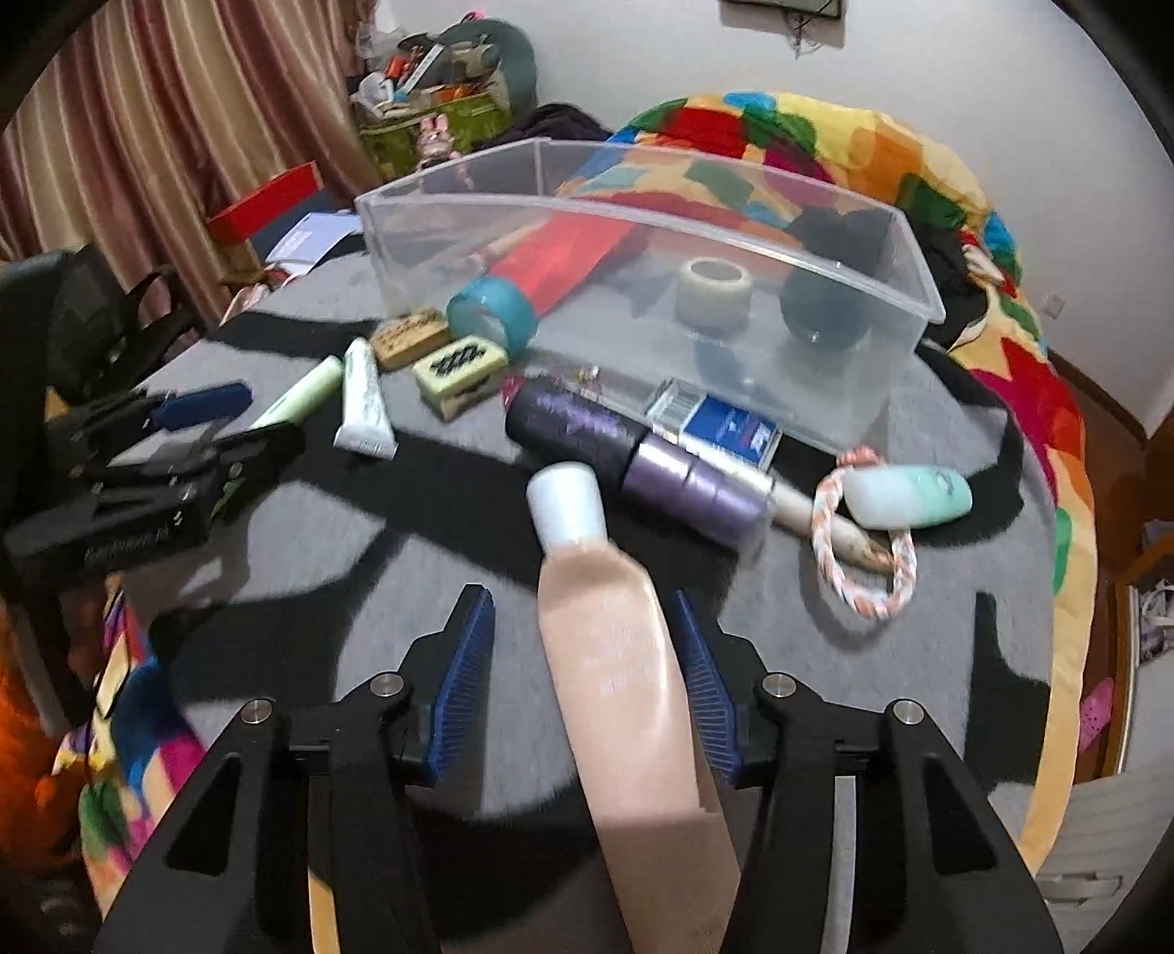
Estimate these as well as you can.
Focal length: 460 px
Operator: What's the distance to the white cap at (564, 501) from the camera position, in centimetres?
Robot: 12.3 cm
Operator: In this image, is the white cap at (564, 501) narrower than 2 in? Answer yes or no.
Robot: Yes
